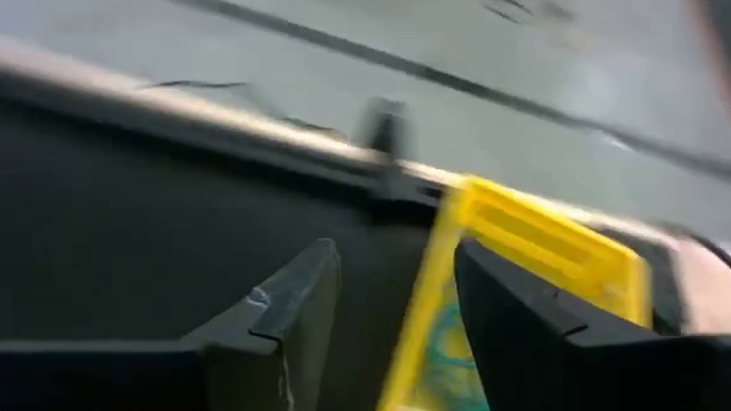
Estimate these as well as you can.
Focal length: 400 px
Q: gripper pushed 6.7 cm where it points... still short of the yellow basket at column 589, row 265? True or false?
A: true
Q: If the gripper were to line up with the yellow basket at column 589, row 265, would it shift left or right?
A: right
